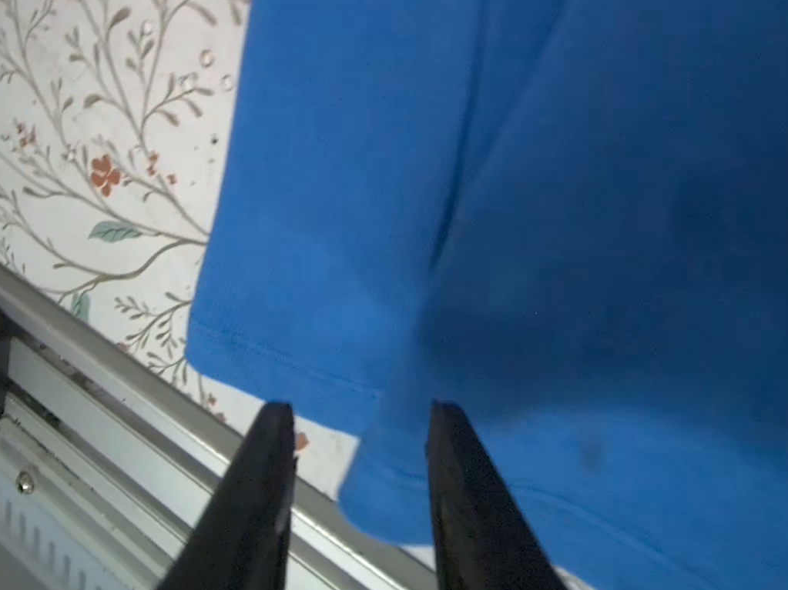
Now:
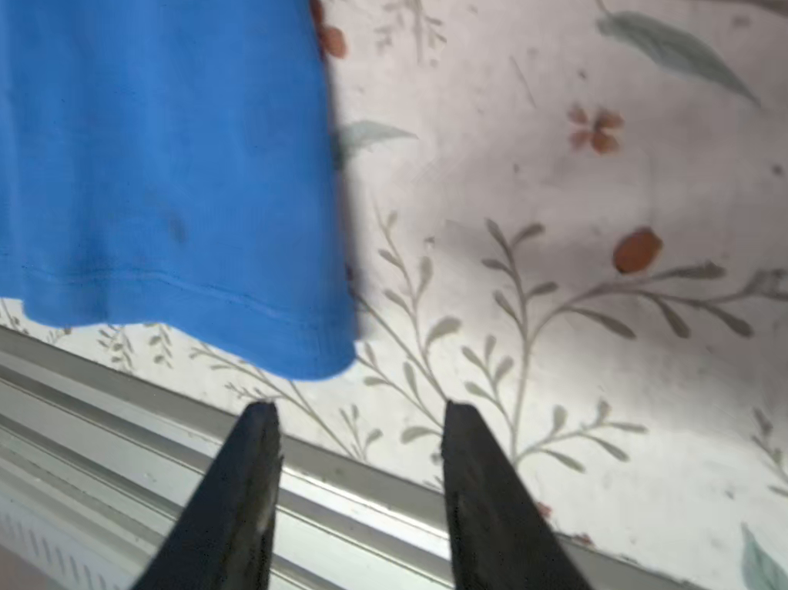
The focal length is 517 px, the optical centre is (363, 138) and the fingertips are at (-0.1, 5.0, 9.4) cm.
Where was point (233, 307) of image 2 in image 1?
[660, 570]
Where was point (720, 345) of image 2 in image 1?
out of view
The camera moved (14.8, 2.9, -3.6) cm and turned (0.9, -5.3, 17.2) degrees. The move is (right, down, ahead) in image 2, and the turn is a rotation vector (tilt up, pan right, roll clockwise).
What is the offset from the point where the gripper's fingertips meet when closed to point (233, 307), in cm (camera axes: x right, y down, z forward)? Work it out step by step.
Match in image 1: (660, 570)
Lens distortion: small
Corrected for the turn = (660, 570) rotated by (-0.9, 5.3, -17.2) degrees = (861, 492)
Disparity in x = 861 − 233 = 628 px
Pixels from centre = 861 − 363 = 498 px
Depth = (focal length × move right − pixels from centre × move ahead) ÷ disparity = (517 × 14.8 − 498 × (-3.6)) ÷ 628 = (7651.6 − (-1792.8)) ÷ 628 = 9444.4 ÷ 628 = 15.0 cm
Right of the camera ≈ -3.8 cm
Down from the camera ≈ 4.6 cm
From the fingertips = (right, down, depth) − fingertips = (-3.8, 4.6, 15.0) − (-0.1, 5.0, 9.4) = (-3.7, -0.4, 5.6) cm
Would closing now pinch that exact spot? no
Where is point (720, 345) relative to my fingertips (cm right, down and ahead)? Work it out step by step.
Match in image 1: out of view, so can't triangulate
Estimated depth ≈ 10.5 cm
Right of the camera ≈ 7.3 cm
Down from the camera ≈ 3.9 cm
From the fingertips = (right, down, depth) − fingertips = (7.3, 3.9, 10.5) − (-0.1, 5.0, 9.4) = (7.4, -1.1, 1.1) cm
Would closing now pinch that exact spot? no
